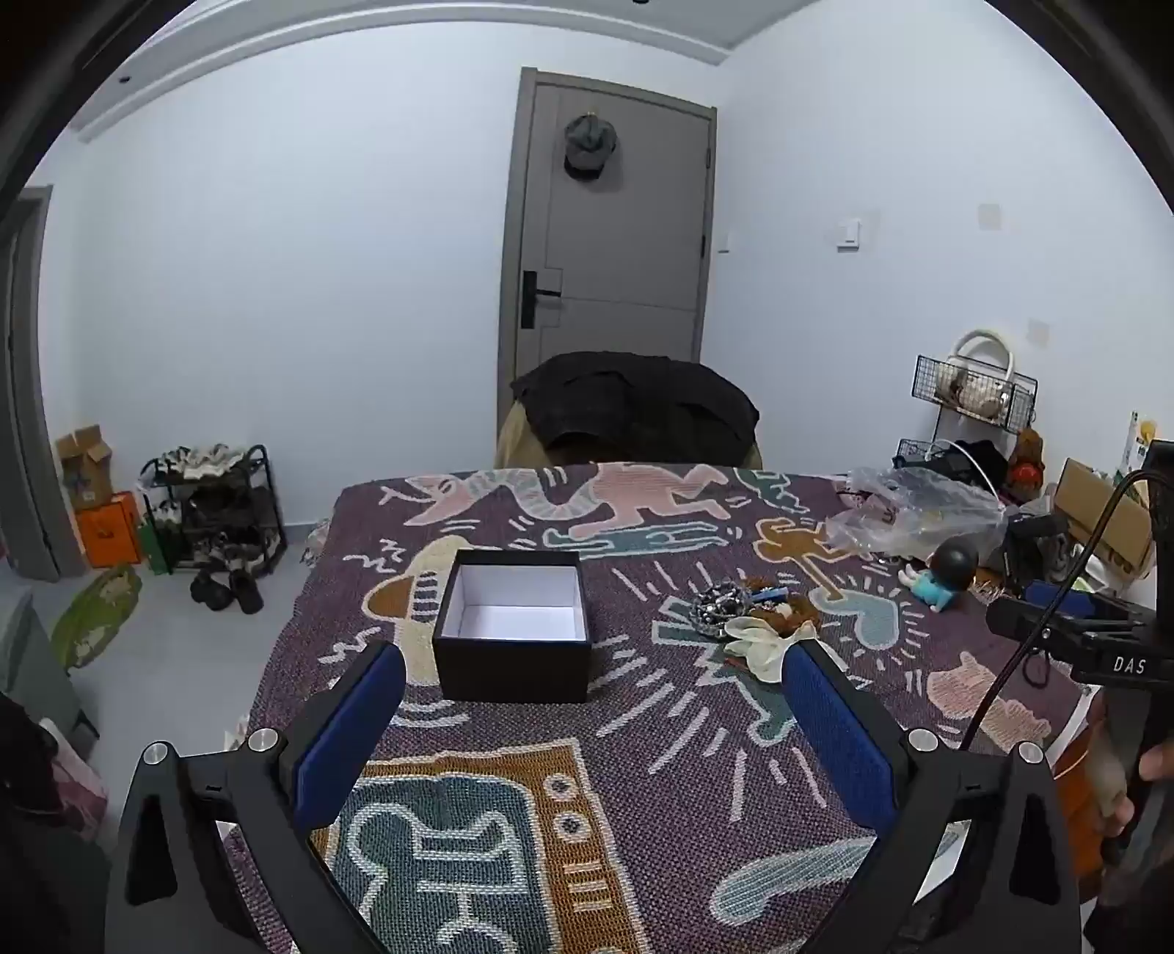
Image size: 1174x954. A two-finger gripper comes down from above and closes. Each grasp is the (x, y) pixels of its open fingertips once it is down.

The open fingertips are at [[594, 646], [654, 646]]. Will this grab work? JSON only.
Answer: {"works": false, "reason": "finger_hits_object"}

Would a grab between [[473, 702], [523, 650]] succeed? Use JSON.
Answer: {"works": true}

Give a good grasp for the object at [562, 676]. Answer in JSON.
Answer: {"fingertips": [[423, 634], [474, 629]]}

